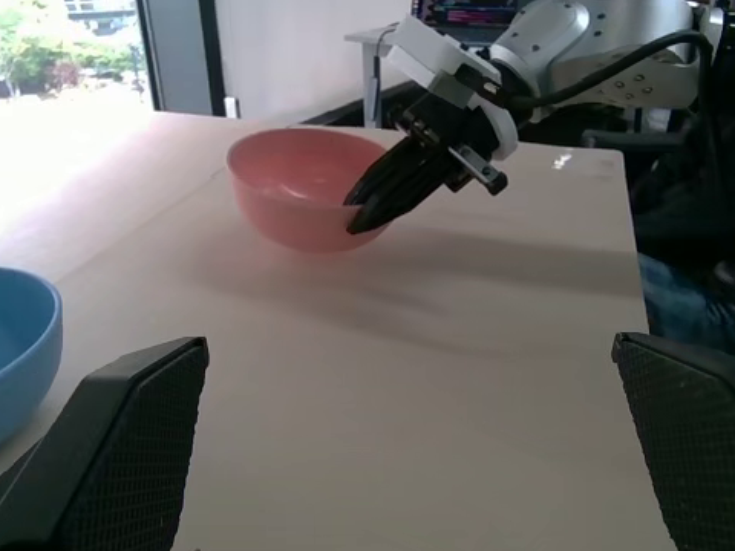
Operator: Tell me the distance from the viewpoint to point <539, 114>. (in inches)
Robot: 14.5 inches.
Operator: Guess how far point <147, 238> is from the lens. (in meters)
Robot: 0.470 meters.
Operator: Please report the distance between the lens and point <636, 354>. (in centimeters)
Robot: 9.5 centimeters.
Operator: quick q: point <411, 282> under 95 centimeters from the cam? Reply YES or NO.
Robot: YES.
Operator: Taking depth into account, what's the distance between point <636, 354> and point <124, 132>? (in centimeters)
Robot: 75.6 centimeters.
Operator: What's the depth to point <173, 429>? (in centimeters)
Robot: 8.4 centimeters.
